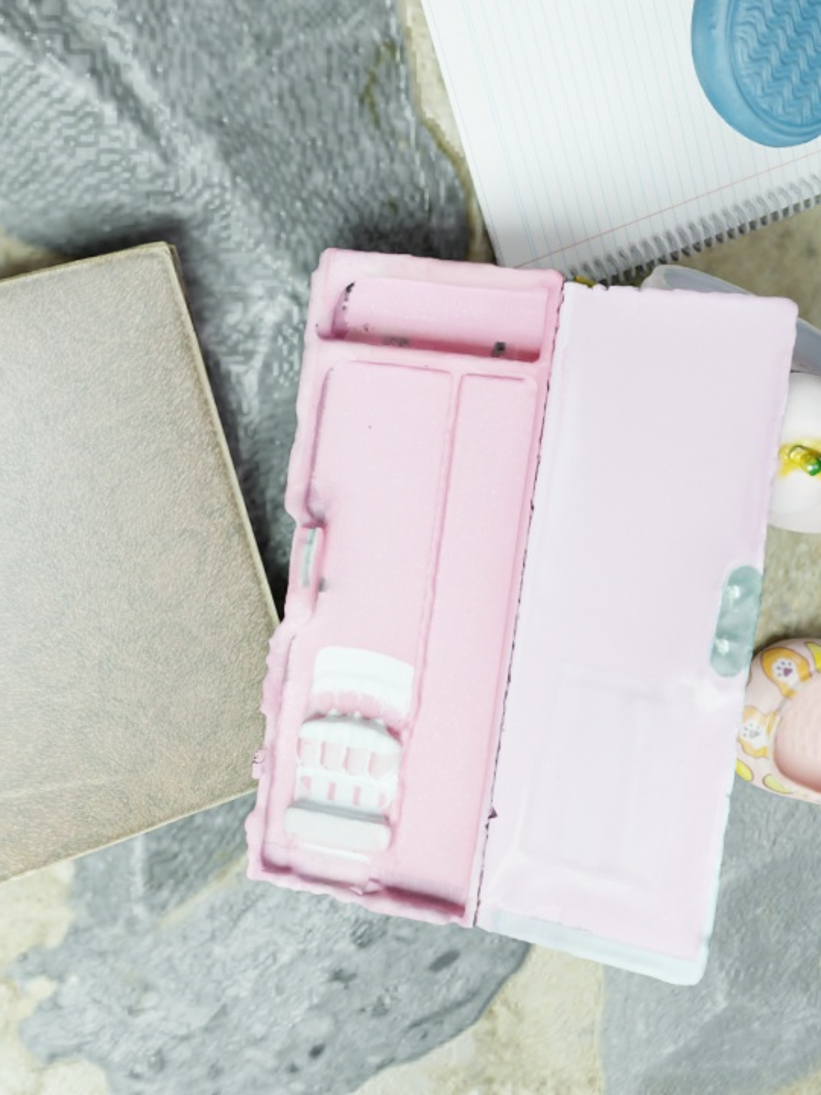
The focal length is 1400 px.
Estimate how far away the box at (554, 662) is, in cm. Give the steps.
Opposite edges: (555, 277), (471, 927)
Real size ≈ 22.9 cm
Apparent size = √((555 - 471)² + (927 - 277)²) = 655 px
Depth = focal length · real size / apparent size = 1400 · 22.9 / 655 = 48.9 cm
